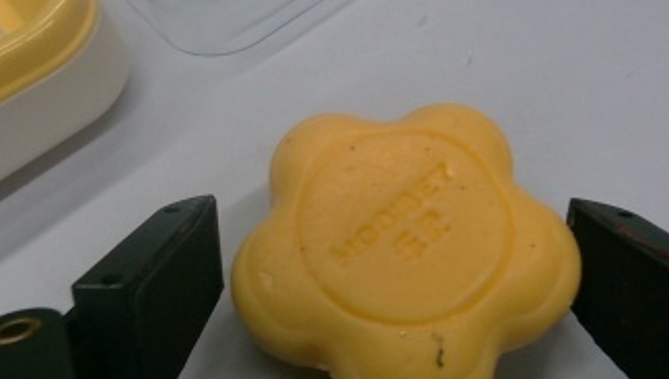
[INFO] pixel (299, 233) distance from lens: 80 mm
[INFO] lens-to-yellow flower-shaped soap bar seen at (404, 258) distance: 76 mm
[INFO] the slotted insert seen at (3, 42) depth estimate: 103 mm
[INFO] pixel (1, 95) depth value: 105 mm
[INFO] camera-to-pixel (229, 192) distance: 124 mm
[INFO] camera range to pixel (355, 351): 73 mm
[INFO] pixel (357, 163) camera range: 85 mm
